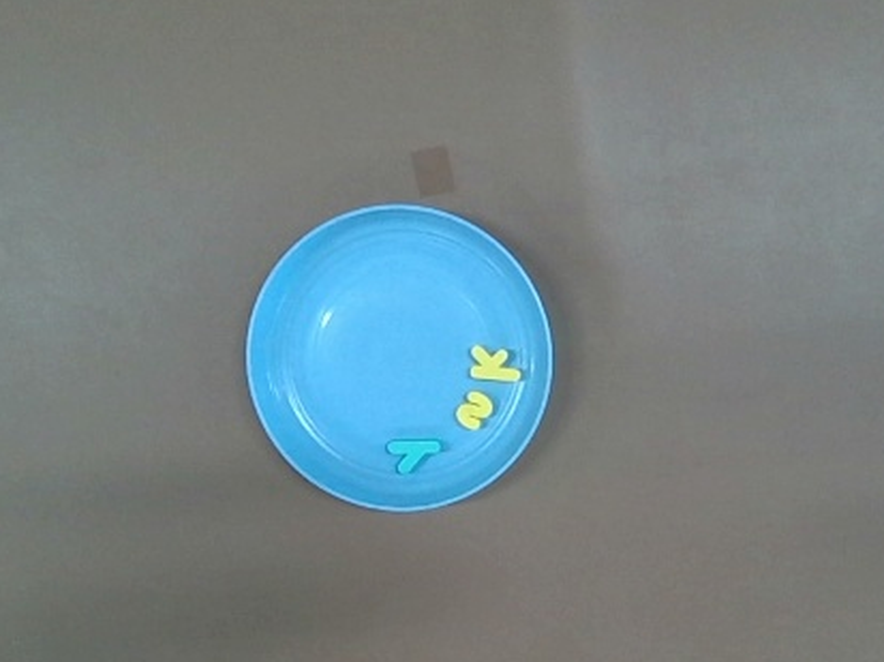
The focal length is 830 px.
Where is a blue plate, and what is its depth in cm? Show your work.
Pixel: (397, 356)
Edge pixels: (291, 248), (510, 468)
Size in the image = sqrt((510 - 291)^2 + (468 - 248)^2) = 310 px
Physical size ≈ 19.9 cm
Distance from the camera = focal length * physical size / size in the image = 830 * 19.9 / 310 = 53.3 cm
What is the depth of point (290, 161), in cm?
54.3
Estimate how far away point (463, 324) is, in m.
0.55
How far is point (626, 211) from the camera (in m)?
0.55
